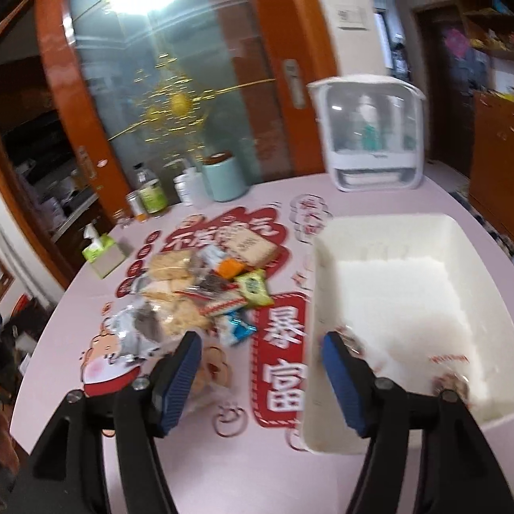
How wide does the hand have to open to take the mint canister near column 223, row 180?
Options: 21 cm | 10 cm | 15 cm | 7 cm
10 cm
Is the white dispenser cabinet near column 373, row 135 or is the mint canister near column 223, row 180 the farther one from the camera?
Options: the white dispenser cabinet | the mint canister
the mint canister
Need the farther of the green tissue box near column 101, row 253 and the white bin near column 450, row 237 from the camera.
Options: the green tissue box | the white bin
the green tissue box
